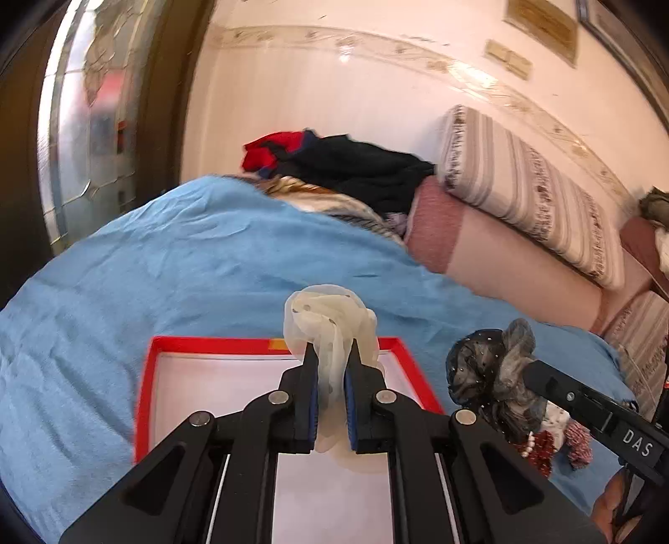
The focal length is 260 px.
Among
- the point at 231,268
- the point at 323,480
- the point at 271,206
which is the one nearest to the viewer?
the point at 323,480

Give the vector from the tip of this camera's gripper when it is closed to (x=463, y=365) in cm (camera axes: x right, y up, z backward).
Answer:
(8.9, -2.3, -2.1)

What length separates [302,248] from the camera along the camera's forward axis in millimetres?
431

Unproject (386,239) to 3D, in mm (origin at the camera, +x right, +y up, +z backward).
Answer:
(114, 85, -535)

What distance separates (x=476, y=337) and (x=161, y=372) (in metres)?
0.256

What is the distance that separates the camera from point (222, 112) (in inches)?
29.64

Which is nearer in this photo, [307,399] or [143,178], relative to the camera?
[307,399]

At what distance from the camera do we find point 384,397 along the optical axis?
75 millimetres

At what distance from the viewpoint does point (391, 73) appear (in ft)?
1.920

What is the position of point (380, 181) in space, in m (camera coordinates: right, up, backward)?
(0.120, 0.249, -0.609)

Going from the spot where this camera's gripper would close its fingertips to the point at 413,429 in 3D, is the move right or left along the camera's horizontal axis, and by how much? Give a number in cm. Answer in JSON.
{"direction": "right", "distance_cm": 2.3}

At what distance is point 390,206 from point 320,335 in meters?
0.557

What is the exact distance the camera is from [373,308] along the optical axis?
0.349 metres

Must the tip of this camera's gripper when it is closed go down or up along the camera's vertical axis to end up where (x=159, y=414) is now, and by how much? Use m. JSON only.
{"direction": "down", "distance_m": 0.074}

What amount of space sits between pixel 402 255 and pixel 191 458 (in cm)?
51.4

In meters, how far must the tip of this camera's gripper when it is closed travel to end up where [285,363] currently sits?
0.124

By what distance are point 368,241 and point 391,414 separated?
0.451 metres

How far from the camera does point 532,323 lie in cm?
47.4

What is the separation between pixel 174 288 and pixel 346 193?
1.387 feet

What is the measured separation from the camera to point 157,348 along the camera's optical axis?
18.6 centimetres

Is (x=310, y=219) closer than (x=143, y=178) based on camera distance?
Yes

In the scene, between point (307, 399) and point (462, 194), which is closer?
point (307, 399)

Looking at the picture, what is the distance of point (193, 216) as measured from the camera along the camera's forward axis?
412mm

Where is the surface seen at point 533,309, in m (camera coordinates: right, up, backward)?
(0.540, -0.080, -0.532)

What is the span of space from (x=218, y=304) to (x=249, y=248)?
0.136m

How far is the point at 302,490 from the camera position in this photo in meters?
0.144

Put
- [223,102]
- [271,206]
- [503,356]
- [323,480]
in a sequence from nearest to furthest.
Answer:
[503,356]
[323,480]
[271,206]
[223,102]
